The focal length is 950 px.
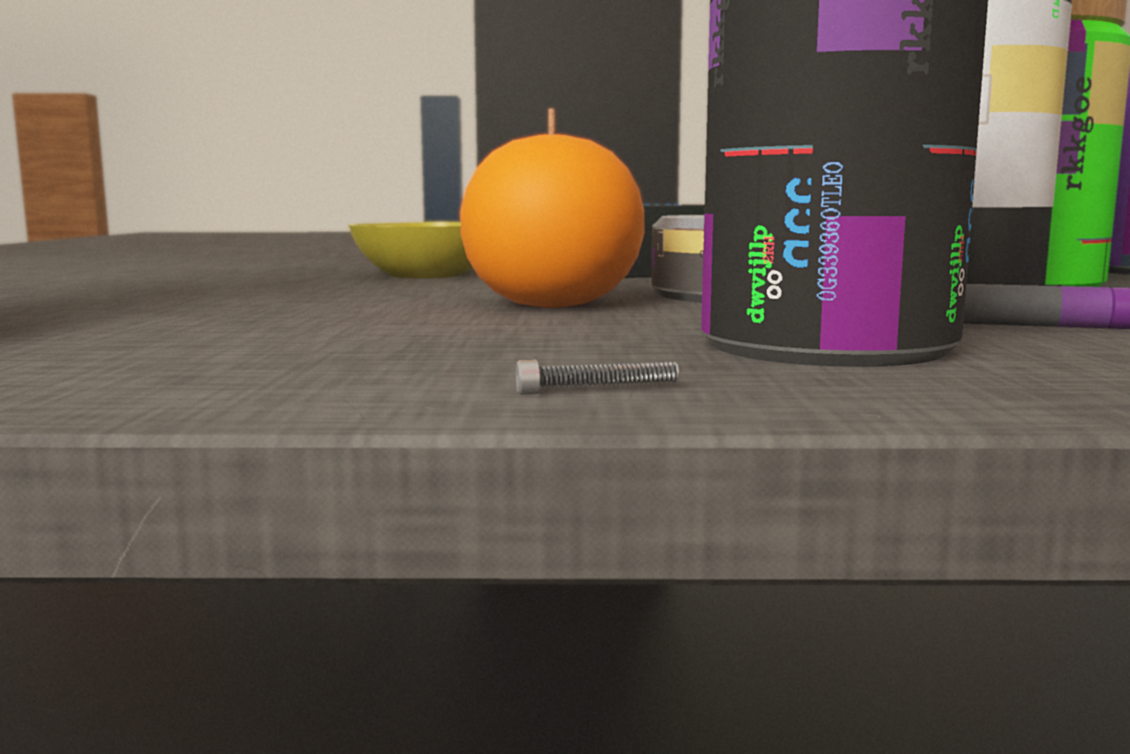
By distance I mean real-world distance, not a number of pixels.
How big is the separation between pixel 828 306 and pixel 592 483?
0.322ft

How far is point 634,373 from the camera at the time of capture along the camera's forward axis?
0.719 feet

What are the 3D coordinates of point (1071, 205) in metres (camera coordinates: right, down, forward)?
(0.218, -0.074, 0.409)

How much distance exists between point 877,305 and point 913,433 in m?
0.070

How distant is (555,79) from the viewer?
1.991 m

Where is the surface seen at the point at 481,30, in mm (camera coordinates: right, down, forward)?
(-173, -720, 1974)

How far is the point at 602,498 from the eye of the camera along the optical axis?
0.180m

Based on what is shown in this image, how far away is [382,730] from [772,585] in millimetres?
940

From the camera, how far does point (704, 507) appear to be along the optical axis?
0.591 ft

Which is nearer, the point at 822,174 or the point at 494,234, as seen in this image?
the point at 822,174

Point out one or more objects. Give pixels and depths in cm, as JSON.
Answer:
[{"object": "bolt", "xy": [591, 374], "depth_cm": 21.7}]

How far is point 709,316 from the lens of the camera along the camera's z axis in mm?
274

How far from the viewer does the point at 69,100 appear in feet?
8.816

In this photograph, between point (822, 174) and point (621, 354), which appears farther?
point (621, 354)

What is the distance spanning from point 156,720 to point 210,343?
149.1 cm

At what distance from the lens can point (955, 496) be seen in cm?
17.9

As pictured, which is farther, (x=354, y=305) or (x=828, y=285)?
(x=354, y=305)

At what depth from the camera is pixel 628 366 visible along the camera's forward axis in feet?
0.719
